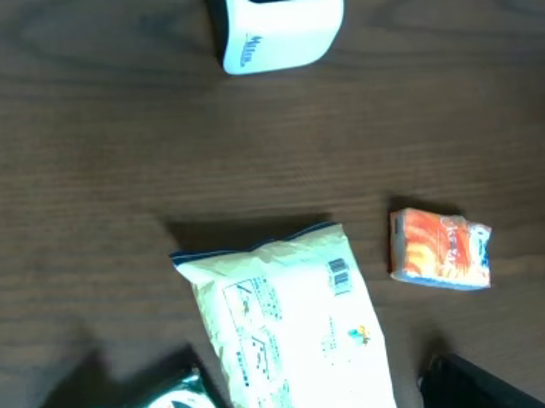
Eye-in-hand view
Looking at this frame, should the TCP go left to align with the small orange packet?
(1) No
(2) Yes

1

Determine how far the end effector tips are from the barcode.
(1) 0.234 m
(2) 0.480 m

1

